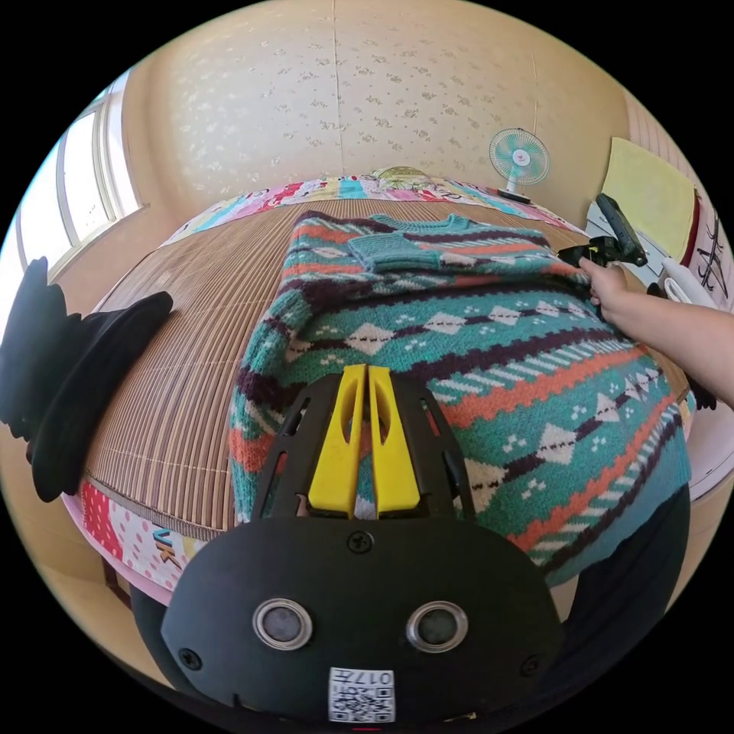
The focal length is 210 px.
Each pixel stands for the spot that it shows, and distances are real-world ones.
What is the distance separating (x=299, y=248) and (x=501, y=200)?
1.44m

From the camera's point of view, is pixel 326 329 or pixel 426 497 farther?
pixel 326 329

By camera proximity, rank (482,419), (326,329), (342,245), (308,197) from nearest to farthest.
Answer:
(482,419), (326,329), (342,245), (308,197)

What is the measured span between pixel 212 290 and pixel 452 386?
414mm

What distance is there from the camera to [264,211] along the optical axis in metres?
0.69

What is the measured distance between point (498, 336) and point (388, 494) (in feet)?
0.70

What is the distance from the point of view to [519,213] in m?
0.73

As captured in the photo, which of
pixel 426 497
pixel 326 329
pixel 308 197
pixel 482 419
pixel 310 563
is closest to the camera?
pixel 310 563

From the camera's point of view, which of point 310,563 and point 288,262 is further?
point 288,262

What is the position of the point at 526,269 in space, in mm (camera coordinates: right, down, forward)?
(244, -165, 261)

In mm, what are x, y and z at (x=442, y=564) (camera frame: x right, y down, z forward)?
(18, 48, 41)

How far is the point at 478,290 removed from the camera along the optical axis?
262 mm

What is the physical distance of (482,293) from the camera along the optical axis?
25.9cm

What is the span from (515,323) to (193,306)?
0.49 meters

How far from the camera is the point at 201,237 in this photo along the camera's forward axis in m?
0.61

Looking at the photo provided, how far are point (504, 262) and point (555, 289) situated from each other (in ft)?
0.41

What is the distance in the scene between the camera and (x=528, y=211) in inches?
32.14

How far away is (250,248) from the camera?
0.41m

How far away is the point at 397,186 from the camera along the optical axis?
946mm

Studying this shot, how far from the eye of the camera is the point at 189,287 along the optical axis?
0.34 metres

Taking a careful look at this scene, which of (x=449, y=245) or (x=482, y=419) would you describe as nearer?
(x=482, y=419)

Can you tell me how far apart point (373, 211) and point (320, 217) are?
1.088ft

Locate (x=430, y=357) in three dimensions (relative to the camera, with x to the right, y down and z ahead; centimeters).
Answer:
(5.6, -1.6, 19.5)
